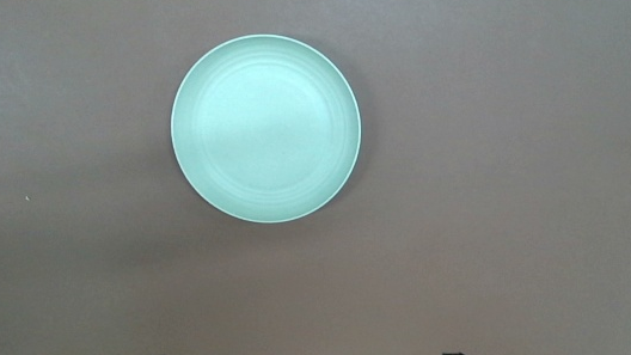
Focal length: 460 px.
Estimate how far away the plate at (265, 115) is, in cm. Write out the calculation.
Actual size ≈ 22.5 cm
Edges: (171, 128), (360, 128)
Apparent size = 360 − 171 = 189 px
Distance = focal length × actual size ÷ apparent size = 460 × 22.5 ÷ 189 = 54.8 cm
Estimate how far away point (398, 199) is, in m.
0.602
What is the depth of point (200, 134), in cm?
55.7
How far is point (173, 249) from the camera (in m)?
0.603
